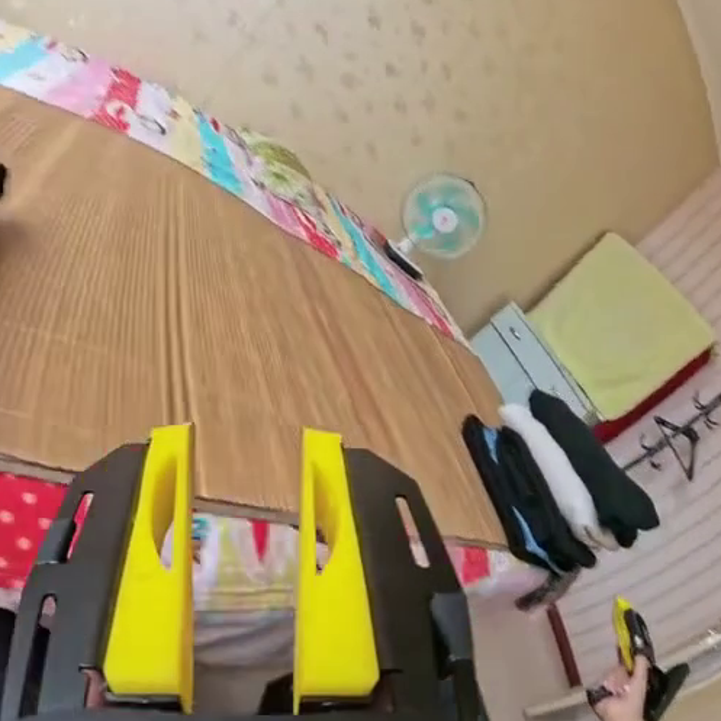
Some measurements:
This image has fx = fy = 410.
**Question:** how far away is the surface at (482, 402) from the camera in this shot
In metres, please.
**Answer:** Around 1.63 metres.

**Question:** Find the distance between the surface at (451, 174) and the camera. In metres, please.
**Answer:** Around 2.14 metres.

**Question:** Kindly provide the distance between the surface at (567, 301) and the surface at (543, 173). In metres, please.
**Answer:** Around 1.07 metres.

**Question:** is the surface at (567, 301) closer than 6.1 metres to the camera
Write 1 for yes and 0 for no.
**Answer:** 1

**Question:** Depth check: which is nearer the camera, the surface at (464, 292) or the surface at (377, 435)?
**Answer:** The surface at (377, 435).

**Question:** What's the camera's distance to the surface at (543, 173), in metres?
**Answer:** Around 2.61 metres.

